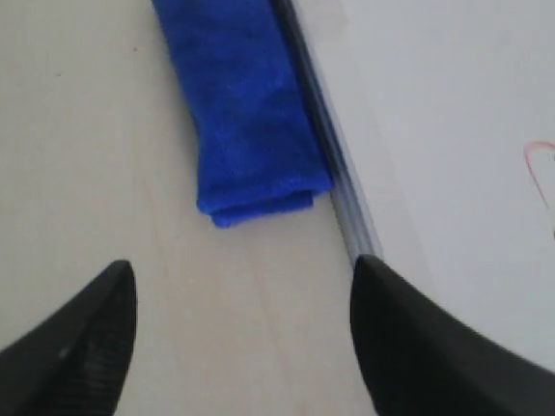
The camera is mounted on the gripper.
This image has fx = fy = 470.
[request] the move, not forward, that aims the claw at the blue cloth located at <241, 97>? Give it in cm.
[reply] left 0.2 centimeters / up 2.1 centimeters
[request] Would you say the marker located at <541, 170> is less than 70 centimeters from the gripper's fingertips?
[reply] yep
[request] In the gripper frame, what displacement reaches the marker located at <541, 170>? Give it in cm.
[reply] right 18.9 centimeters / down 3.7 centimeters / forward 18.2 centimeters
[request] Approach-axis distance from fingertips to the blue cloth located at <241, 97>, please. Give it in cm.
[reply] about 13.7 centimeters
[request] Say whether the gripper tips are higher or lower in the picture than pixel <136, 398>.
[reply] higher
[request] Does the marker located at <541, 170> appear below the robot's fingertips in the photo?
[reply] nope
